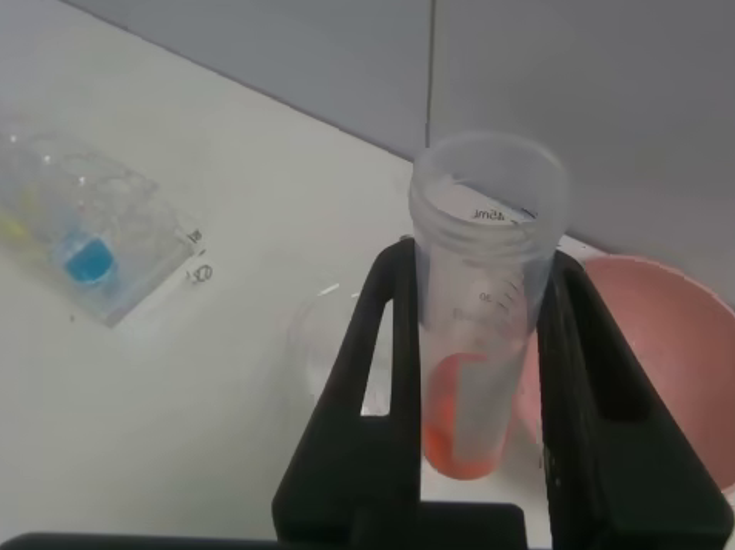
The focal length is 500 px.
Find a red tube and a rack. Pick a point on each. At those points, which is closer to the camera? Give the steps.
Red tube: pixel (475, 308), depth ≈ 11.3 cm
Rack: pixel (70, 216), depth ≈ 35.3 cm
Comparison: 11.3 < 35.3
Closer: red tube
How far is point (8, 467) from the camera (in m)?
0.297
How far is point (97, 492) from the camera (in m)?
0.292
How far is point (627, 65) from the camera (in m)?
0.293
